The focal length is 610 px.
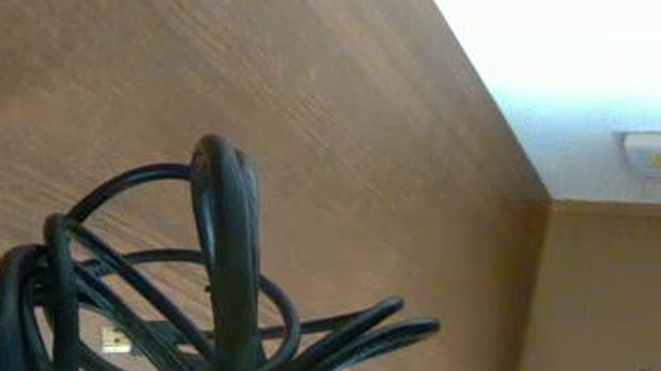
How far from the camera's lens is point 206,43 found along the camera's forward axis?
418 millimetres

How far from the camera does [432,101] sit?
2.331ft

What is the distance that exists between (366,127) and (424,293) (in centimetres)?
23.1

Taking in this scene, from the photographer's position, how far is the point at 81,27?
0.34 meters

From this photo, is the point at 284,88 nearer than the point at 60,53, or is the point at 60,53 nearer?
the point at 60,53

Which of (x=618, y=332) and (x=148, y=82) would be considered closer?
(x=148, y=82)

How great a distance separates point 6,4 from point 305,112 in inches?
10.48

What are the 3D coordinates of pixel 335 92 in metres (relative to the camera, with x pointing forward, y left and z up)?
(0.550, -0.002, 0.083)

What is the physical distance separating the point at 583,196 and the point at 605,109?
297mm

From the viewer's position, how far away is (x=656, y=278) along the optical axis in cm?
100.7

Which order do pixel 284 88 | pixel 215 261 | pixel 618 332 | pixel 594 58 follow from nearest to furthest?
pixel 215 261, pixel 284 88, pixel 594 58, pixel 618 332

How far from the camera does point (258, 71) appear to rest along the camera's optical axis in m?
0.47

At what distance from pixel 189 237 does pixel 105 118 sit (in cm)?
10.4

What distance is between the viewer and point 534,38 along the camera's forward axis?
0.73m

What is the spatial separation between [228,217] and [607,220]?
43.02 inches

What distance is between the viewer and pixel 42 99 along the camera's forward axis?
31.7 cm

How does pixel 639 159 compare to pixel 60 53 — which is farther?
pixel 639 159

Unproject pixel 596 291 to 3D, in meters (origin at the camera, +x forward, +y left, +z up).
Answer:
(1.040, -0.421, -0.172)

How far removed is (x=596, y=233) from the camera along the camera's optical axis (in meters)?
1.08

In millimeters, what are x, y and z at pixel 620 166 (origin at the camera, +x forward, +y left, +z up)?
(955, -419, 27)

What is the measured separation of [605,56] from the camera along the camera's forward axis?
729 millimetres

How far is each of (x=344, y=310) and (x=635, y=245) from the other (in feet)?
2.16

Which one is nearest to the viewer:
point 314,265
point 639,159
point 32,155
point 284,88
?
point 32,155
